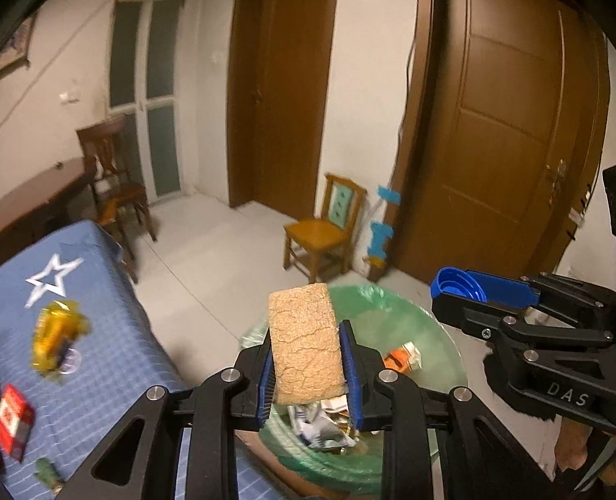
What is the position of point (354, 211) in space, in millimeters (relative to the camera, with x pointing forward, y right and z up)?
(1155, 219, 180)

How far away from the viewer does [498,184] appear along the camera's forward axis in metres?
0.88

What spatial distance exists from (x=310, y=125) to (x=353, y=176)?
509 millimetres

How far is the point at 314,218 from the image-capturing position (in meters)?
1.39

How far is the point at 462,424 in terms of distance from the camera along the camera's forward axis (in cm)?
4.6

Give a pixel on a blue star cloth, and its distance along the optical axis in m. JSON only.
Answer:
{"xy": [118, 353], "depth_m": 0.194}

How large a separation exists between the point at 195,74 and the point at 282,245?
1.68m

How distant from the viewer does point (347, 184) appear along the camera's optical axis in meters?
1.15

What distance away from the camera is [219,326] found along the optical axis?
1027 millimetres

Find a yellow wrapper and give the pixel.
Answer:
(55, 339)

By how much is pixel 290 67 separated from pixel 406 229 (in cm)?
123.5

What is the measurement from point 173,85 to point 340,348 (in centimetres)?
234.5

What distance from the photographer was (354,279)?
1.34m

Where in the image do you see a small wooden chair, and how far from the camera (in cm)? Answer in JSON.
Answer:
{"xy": [325, 237], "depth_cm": 118.7}

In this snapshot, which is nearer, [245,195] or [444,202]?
[444,202]

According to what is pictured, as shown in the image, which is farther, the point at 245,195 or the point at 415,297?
the point at 245,195

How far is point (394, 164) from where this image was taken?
39.58 inches

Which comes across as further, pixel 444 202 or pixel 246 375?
pixel 444 202

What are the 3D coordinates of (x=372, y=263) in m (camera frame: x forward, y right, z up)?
(1.268, 0.333, -0.066)

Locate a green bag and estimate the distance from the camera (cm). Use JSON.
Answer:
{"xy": [429, 329], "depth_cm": 27.7}

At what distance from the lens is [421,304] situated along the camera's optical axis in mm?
1204
